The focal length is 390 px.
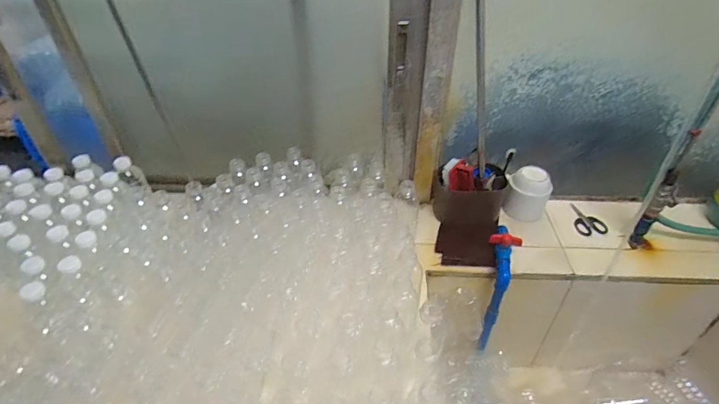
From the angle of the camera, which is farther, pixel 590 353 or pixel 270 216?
pixel 590 353

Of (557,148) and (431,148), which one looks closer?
(431,148)

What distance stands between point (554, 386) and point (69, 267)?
3.882ft

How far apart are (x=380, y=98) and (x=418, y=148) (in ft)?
0.480

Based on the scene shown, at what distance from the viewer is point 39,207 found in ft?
2.550

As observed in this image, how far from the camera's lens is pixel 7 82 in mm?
917

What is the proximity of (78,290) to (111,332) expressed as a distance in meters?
0.117

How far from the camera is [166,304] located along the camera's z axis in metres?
0.601

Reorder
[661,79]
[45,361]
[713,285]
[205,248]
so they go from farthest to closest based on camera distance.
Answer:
[713,285]
[661,79]
[205,248]
[45,361]

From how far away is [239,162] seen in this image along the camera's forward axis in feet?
2.856

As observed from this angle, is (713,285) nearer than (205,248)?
No

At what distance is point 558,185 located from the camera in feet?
3.780

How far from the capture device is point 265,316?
57.6 cm

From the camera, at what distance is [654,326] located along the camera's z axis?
3.364 feet

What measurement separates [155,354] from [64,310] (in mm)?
183

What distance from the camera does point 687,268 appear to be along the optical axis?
920mm

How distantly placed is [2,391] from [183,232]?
1.047 ft

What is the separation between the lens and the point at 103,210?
2.509 feet

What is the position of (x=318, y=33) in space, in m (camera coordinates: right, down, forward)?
(-0.085, -0.353, 0.812)

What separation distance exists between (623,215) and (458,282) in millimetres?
461

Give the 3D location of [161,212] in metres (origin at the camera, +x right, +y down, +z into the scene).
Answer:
(-0.390, 0.020, 0.766)

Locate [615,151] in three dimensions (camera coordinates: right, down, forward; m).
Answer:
(0.666, -0.132, 1.014)

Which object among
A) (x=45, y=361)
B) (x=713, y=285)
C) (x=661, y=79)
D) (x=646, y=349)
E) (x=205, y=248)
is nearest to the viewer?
(x=45, y=361)
